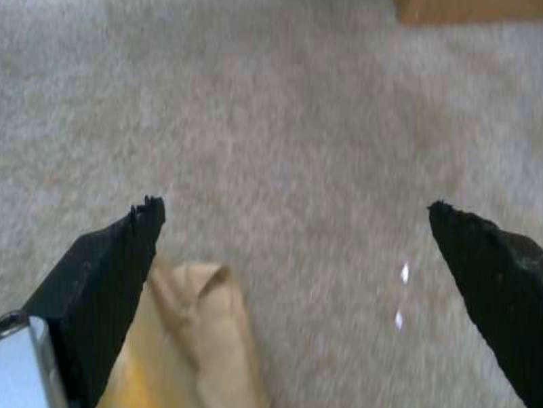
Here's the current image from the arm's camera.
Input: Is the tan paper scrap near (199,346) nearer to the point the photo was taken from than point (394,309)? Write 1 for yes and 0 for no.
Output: 1
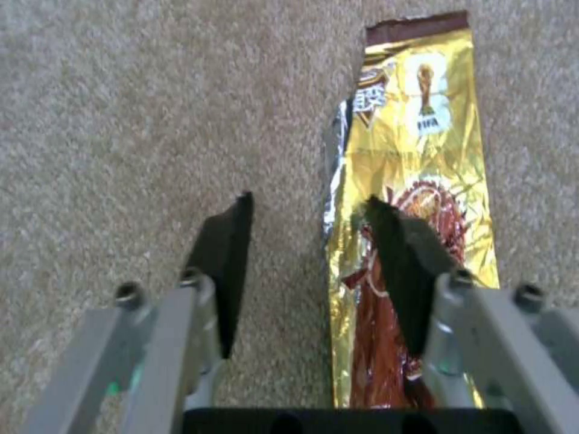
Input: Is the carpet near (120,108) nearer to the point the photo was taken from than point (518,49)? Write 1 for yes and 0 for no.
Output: 1
